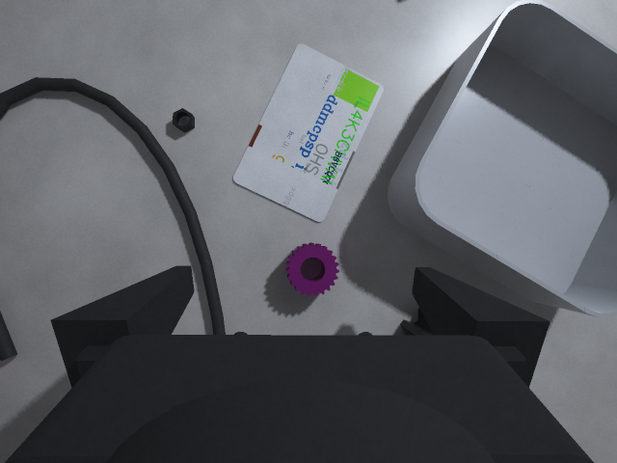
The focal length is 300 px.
Operator: Measured from the camera, is the gear located at [321, 278] farther than the tray located at [523, 161]? Answer in JSON.
Robot: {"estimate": false}
Operator: is the nut located at [180, 115] closer than 3 inches to the camera
Answer in JSON.
Robot: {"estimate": false}
Operator: Taking depth into account, what's the distance between the tray located at [523, 161] and the card located at [308, 133]? Report lengths in inches. Roughly is fine. Answer in JSON.
Robot: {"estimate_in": 5}
Operator: For this image, determine the depth of the surface at [554, 259]. Report lengths in inches. Roughly is fine. Answer in JSON.
Robot: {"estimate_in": 7}
Operator: Tell me if the surface at [217, 333] is nearer to the camera than 3 inches. Answer in JSON.
Robot: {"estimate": false}
